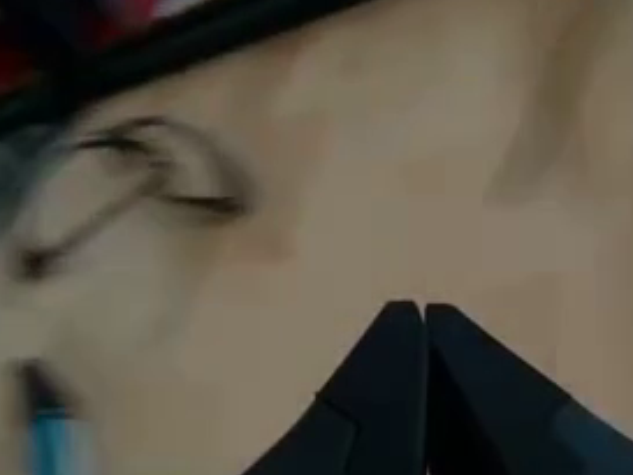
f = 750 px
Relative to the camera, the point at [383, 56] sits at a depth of 429 mm.
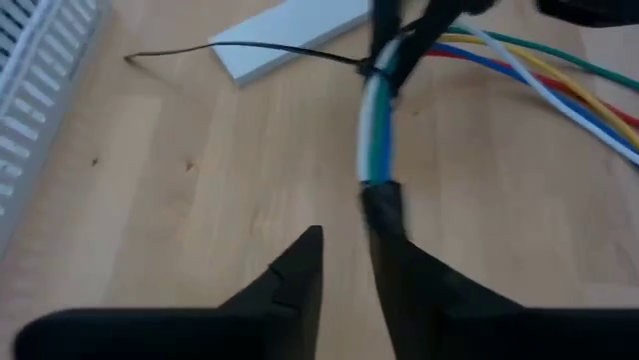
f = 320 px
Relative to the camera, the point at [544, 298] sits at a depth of 199 mm.
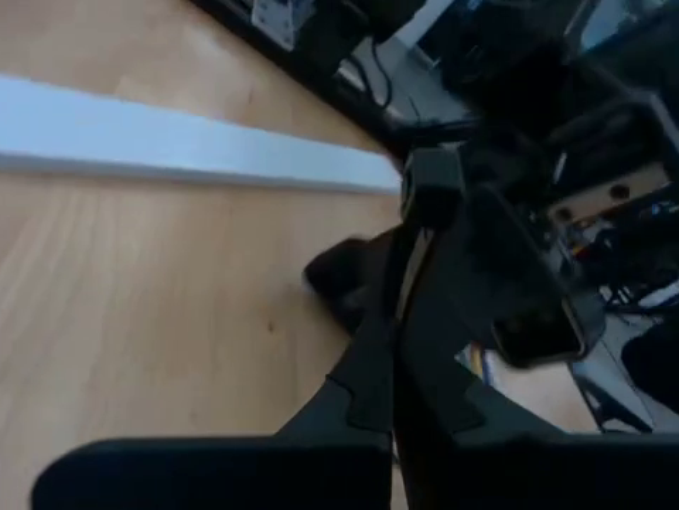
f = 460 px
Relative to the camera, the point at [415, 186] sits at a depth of 87 mm.
